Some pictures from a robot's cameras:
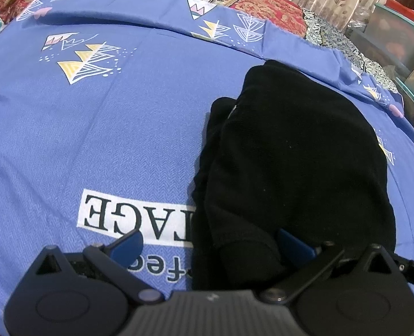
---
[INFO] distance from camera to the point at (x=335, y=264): 7.4 cm.
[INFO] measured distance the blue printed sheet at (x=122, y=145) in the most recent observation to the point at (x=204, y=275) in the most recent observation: 12.9 cm.
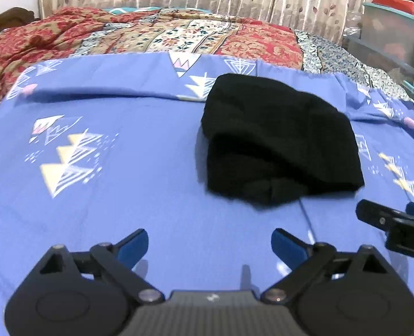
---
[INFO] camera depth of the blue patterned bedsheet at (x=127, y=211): 21.1 cm.
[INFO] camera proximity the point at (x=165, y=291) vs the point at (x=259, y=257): The point at (x=165, y=291).
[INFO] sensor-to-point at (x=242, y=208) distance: 22.8 cm.
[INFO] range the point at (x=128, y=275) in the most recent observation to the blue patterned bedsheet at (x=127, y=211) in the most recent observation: 15.5 cm.
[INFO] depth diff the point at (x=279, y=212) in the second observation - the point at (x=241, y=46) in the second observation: -25.9 cm.
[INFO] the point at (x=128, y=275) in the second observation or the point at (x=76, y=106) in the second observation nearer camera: The point at (x=128, y=275) in the second observation.
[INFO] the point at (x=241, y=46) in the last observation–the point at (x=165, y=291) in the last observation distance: 54.9 cm.
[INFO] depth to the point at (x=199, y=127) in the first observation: 22.1 cm.
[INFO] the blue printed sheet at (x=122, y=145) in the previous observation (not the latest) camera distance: 17.9 cm.
